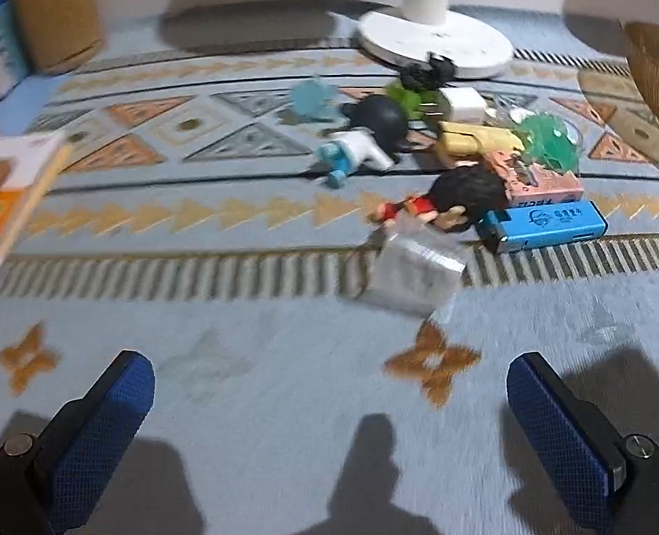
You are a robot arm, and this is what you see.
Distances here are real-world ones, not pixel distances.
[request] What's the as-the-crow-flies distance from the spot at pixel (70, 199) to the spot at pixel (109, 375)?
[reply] 0.205 m
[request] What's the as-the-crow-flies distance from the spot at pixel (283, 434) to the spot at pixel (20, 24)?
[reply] 0.498 m
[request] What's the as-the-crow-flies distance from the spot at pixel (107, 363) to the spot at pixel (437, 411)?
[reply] 0.151 m
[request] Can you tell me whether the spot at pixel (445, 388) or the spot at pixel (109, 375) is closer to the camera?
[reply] The spot at pixel (109, 375)
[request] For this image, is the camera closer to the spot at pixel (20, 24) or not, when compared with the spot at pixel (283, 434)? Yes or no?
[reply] No
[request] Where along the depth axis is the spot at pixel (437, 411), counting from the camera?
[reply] 0.168 m
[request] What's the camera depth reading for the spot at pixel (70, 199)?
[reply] 0.242 m
